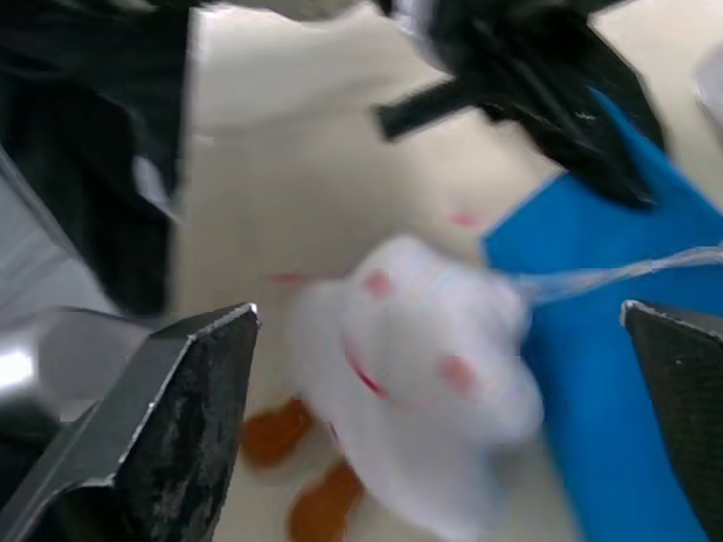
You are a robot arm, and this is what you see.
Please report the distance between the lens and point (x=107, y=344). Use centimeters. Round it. 37 cm or so.
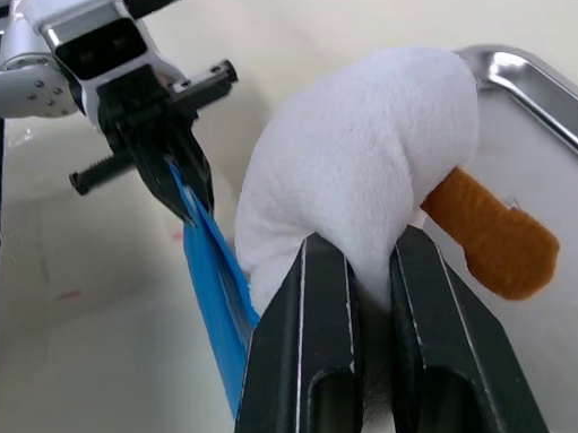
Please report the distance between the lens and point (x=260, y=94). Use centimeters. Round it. 40 cm or so.
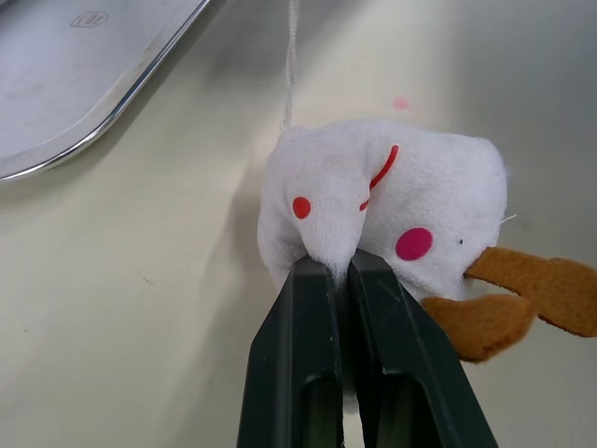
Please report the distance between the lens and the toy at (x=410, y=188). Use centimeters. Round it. 9 cm or so.
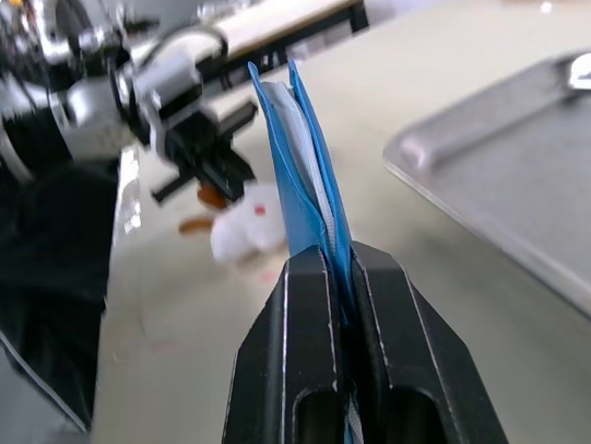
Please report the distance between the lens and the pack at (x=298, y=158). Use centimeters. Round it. 11 cm or so.
